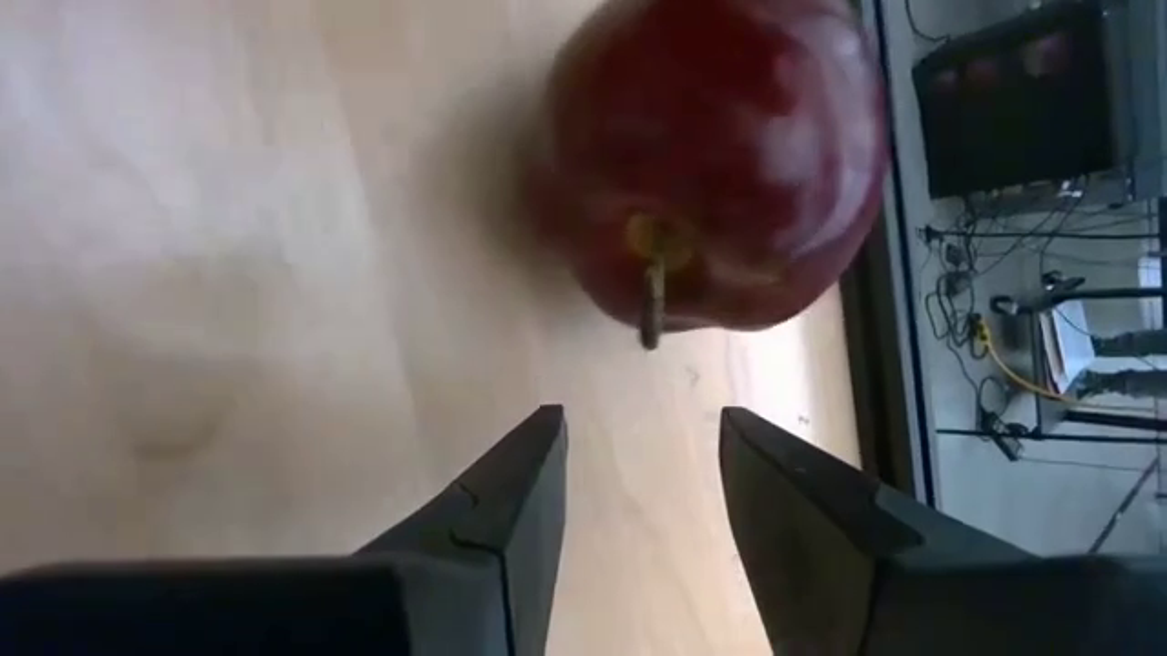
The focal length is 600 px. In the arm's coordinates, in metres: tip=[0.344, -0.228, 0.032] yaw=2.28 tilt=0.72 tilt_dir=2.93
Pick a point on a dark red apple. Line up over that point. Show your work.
Dark red apple: at (706, 172)
Going straight down, the gripper lands at: (538, 414)
Error right in the picture ≈ -0.001 m
Error up in the picture ≈ 0.043 m
Picture right, in the arm's axes = (cos(yaw), sin(yaw)) = (cos(2.28), sin(2.28)) = (-0.651, 0.759)
Picture up, in the arm's axes = (-sin(yaw), cos(yaw)) = (-0.759, -0.651)
Move = error right × picture right + error up × picture up = -0.001 × (-0.651, 0.759) + 0.043 × (-0.759, -0.651) = (-0.032, -0.029) m
Target = tip + move = (0.344, -0.228) + (-0.032, -0.029) = (0.312, -0.257) m
Distance to move = √((-0.032)² + (-0.029)²) = 0.043 m
Lined up already (within 0.02 m)? 0.043 ≥ 0.02, so no
